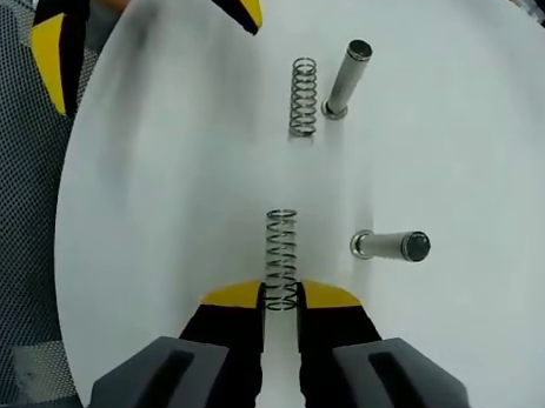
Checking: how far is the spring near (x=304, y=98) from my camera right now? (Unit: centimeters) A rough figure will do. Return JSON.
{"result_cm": 15}
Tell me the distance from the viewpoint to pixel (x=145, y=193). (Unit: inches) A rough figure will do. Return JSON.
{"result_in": 6}
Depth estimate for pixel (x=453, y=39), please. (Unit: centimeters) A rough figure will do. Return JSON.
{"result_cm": 17}
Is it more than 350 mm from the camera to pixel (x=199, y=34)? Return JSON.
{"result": false}
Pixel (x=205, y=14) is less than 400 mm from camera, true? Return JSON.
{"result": true}
